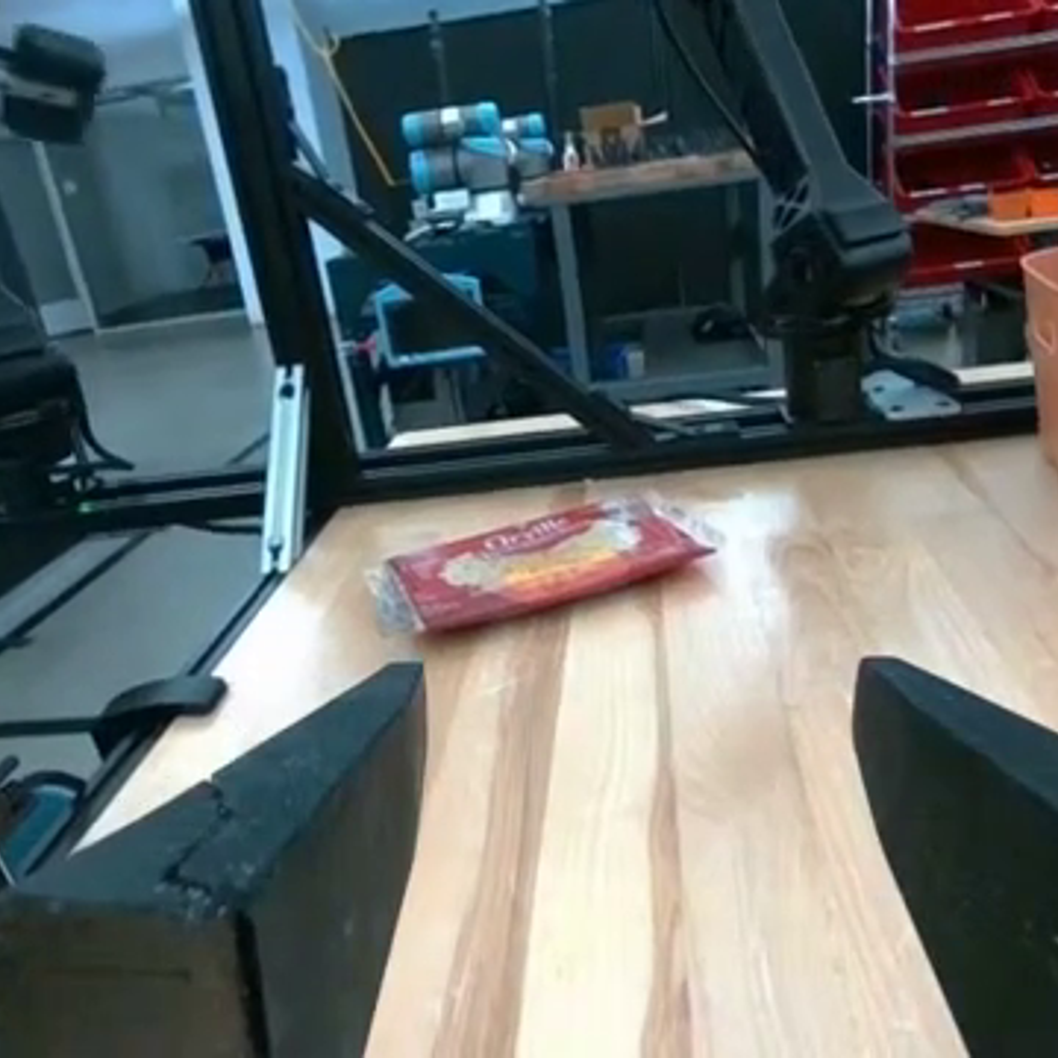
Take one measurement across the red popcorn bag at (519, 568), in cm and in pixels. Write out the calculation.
Actual size ≈ 17.6 cm
Opposite edges: (381, 605), (690, 523)
Apparent size = √((690 − 381)² + (605 − 523)²) = 320 px
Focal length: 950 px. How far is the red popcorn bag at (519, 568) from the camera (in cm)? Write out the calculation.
Depth = focal length × actual size / apparent size = 950 × 17.6 / 320 = 52.2 cm
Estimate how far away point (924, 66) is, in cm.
354.6
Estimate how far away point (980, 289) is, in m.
3.008
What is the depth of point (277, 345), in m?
0.640
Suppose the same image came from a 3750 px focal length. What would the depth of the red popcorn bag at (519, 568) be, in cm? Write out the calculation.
Depth = focal length × actual size / apparent size = 3750 × 17.6 / 320 = 206.2 cm
